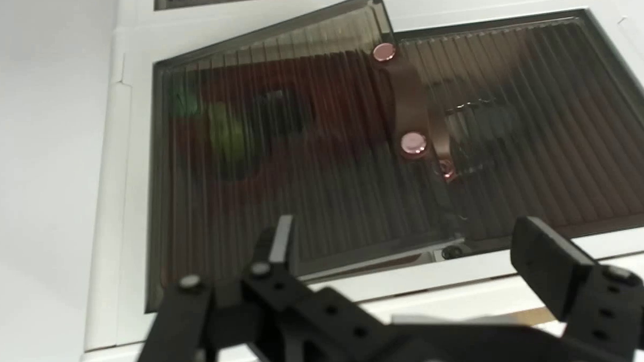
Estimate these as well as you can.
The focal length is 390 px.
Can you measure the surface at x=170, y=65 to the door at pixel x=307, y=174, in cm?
16cm
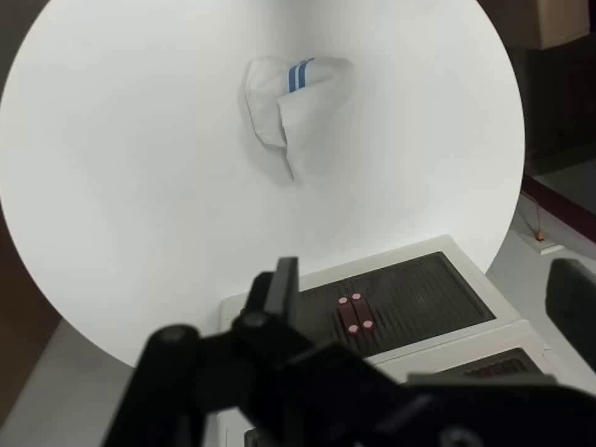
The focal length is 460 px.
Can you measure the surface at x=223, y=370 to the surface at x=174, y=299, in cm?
75cm
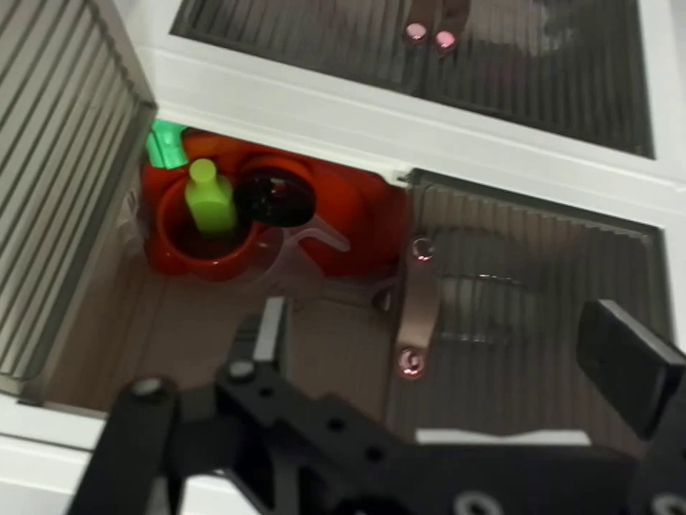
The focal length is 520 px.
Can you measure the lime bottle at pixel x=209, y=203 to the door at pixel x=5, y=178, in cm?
21cm
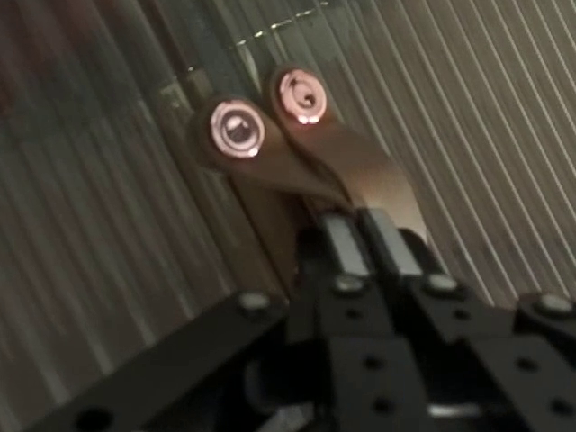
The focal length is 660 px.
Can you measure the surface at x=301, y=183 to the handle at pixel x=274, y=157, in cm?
1cm
